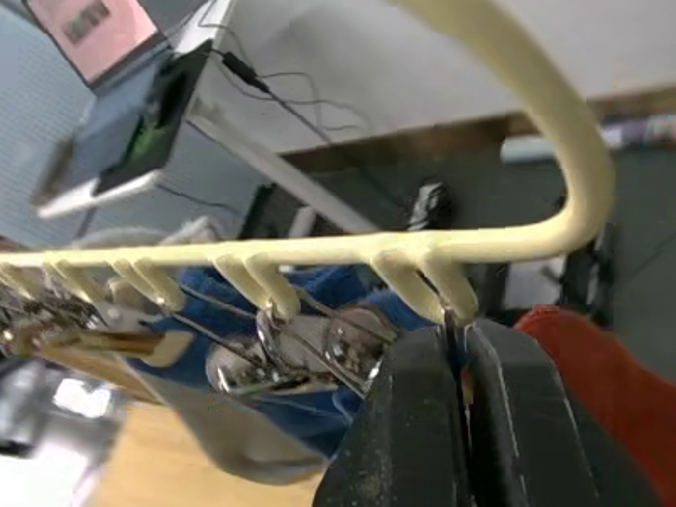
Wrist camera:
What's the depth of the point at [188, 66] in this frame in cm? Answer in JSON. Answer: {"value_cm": 113}
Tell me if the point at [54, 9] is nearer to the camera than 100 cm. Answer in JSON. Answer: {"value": false}
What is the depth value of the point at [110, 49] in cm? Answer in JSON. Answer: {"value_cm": 132}
